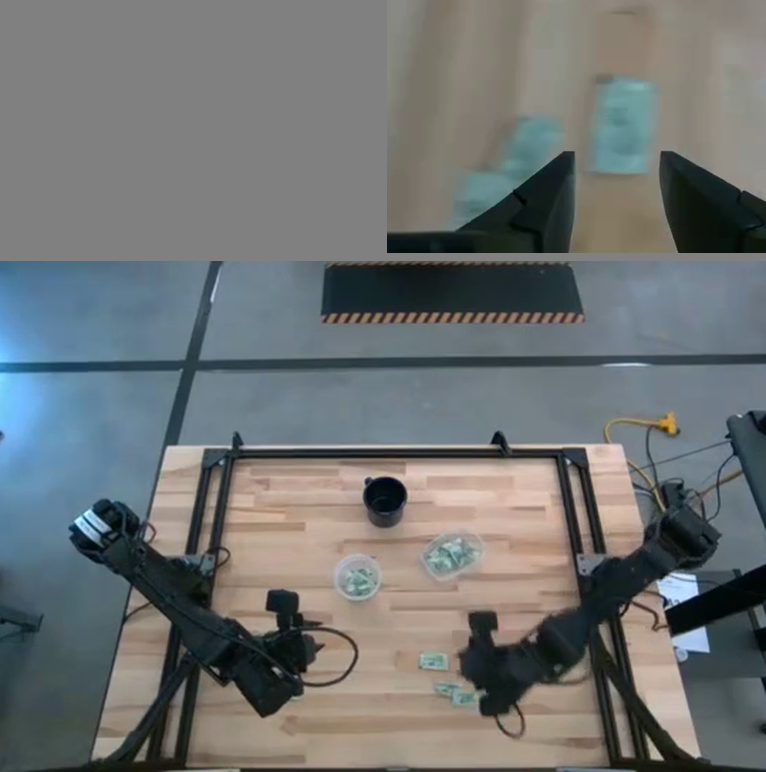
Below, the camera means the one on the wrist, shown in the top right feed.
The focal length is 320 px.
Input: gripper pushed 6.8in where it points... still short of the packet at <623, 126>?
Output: No
